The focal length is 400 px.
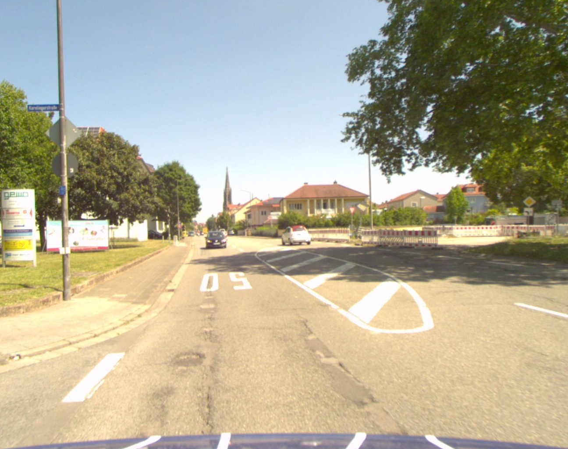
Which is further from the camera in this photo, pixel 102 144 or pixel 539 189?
pixel 539 189

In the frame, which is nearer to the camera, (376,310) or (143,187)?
(376,310)

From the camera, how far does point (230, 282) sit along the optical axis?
512 inches

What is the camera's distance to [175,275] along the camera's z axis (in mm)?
14545

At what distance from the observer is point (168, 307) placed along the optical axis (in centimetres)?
903

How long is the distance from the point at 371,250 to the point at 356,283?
1239cm

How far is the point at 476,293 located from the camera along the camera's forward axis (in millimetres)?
9828

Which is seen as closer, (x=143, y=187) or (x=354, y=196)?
(x=143, y=187)

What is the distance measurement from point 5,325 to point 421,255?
17.4 metres

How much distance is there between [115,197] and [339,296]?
1031 inches

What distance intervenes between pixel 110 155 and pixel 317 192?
51.0 metres

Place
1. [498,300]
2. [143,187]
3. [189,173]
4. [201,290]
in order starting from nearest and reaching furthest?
[498,300] < [201,290] < [143,187] < [189,173]

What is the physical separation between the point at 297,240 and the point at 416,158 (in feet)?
35.9

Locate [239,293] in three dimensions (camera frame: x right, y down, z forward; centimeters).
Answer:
(-124, 186, 1055)

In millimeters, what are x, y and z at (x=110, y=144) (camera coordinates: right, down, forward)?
(-15058, -6947, 32663)

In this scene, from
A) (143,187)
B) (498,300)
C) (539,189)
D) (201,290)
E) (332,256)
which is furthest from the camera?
(539,189)

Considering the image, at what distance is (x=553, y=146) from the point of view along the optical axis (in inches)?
910

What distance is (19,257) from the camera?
13.7m

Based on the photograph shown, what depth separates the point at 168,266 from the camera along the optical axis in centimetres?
1771

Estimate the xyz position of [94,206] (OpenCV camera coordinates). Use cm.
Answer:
(-1402, -135, 2769)

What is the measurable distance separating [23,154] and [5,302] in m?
16.3

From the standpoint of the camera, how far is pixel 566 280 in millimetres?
11275

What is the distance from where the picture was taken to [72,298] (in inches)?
349
